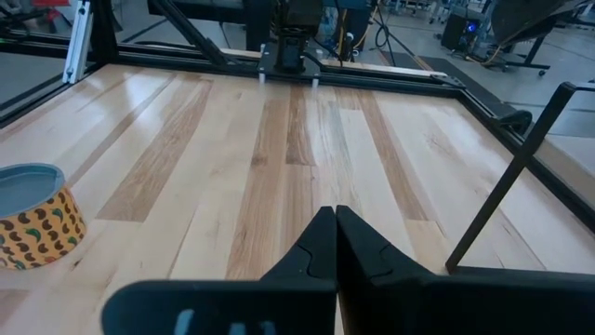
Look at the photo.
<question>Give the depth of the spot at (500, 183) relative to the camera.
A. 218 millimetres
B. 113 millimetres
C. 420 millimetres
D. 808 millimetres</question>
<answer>A.</answer>
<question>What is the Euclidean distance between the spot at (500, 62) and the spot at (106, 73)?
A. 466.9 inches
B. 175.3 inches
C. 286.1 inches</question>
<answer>B.</answer>
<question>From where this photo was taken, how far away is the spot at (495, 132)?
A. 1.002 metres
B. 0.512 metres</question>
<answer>B.</answer>
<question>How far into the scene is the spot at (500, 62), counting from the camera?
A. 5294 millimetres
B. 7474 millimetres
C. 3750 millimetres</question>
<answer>C.</answer>
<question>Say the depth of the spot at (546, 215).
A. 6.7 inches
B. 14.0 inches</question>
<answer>B.</answer>
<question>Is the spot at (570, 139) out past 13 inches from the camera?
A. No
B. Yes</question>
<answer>A.</answer>
